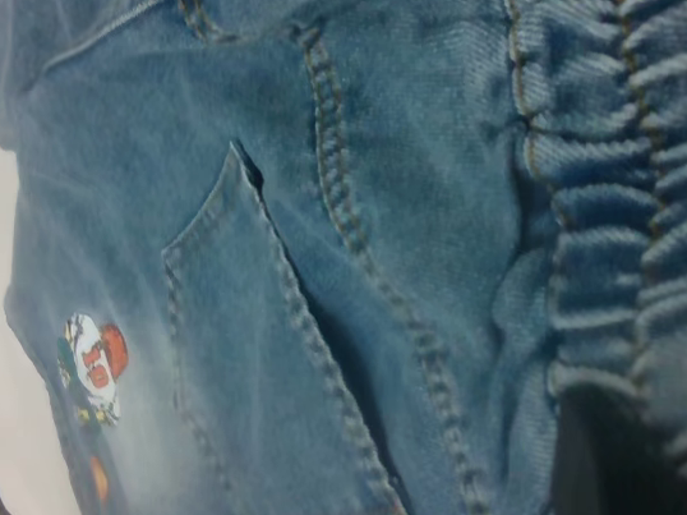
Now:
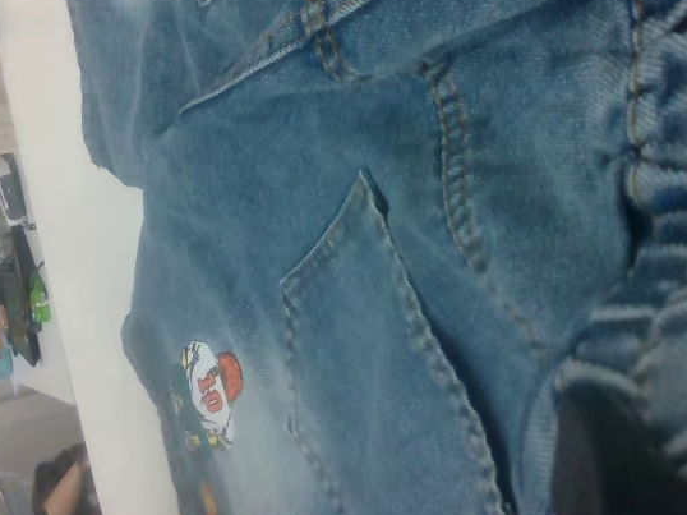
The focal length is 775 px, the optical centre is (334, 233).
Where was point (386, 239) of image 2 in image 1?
[261, 214]
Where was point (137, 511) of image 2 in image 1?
[30, 484]
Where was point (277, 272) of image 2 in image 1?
[159, 243]
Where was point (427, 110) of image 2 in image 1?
[300, 79]
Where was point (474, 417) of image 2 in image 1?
[349, 398]
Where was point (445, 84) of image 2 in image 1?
[317, 51]
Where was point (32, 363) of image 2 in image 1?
out of view
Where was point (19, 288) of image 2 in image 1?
out of view
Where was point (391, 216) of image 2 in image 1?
[265, 190]
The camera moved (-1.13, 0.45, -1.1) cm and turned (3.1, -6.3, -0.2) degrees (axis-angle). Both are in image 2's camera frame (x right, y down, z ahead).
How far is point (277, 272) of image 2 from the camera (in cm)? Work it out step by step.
In image 1: (159, 243)
Lens distortion: small
Corrected for the turn = (159, 243) rotated by (-3.1, 6.3, 0.2) degrees = (246, 284)
Shift in x = 246 - 277 = -31 px
Pixels from centre = 246 - 334 = -88 px
Depth = (focal length · move right - pixels from centre · move ahead) / shift = (775 · (-1.13) - (-88) · (-1.1)) / (-31) = (-875.75 - 96.8) / (-31) = -972.55 / (-31) = 31.4 cm
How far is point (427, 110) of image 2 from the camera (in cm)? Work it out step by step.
In image 1: (300, 79)
Lens distortion: small
Corrected for the turn = (300, 79) rotated by (-3.1, 6.3, 0.2) degrees = (386, 122)
Shift in x = 386 - 427 = -41 px
Pixels from centre = 386 - 334 = 52 px
Depth = (focal length · move right - pixels from centre · move ahead) / shift = (775 · (-1.13) - 52 · (-1.1)) / (-41) = (-875.75 - (-57.2)) / (-41) = -818.55 / (-41) = 20.0 cm
